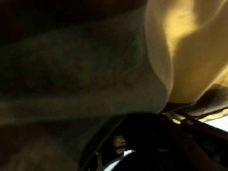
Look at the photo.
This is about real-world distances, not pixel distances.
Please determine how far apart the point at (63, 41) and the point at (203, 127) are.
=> Around 9.9 centimetres.
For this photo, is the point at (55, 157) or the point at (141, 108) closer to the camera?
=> The point at (55, 157).
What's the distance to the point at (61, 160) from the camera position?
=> Around 8.4 centimetres.
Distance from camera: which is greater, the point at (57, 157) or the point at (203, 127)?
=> The point at (203, 127).
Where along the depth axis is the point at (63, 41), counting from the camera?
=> Around 7.9 centimetres.
